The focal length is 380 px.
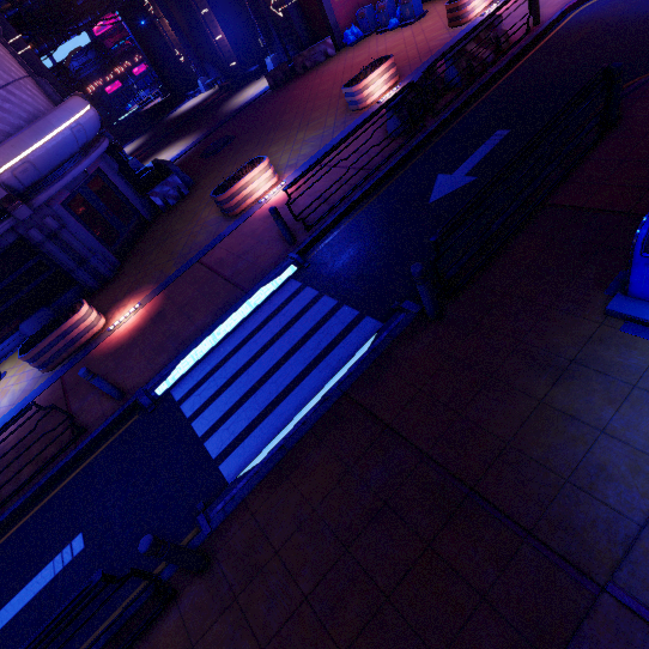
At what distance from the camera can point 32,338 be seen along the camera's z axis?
11181 mm

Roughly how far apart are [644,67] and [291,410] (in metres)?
10.9

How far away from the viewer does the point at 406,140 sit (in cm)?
1105

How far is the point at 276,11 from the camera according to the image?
23.6 metres

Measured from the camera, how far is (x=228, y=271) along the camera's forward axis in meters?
10.8

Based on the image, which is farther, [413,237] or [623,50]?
[623,50]

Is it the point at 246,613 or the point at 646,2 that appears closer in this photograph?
the point at 246,613

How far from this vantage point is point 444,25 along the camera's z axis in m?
17.1

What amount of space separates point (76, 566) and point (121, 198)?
13939 mm

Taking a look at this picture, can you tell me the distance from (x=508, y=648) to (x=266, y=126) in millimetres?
20671

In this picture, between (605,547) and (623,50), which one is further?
(623,50)

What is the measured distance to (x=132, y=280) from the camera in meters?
13.5

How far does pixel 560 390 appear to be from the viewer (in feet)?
15.0

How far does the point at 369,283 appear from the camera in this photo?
797cm

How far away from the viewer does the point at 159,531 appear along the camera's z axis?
6139 millimetres

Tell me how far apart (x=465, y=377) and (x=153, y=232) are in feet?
47.5

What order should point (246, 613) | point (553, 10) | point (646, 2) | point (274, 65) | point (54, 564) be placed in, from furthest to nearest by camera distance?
point (274, 65)
point (553, 10)
point (646, 2)
point (54, 564)
point (246, 613)

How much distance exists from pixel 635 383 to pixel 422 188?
671cm

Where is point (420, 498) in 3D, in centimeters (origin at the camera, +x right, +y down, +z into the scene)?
(117, 211, 447)

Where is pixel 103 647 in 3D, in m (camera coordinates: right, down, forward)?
(-2.73, 4.00, 4.66)

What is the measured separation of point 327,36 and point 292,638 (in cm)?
2796

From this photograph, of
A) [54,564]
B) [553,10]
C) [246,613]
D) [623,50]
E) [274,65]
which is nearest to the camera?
[246,613]

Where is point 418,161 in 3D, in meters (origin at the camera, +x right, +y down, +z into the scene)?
(2.57, -4.39, 10.51)
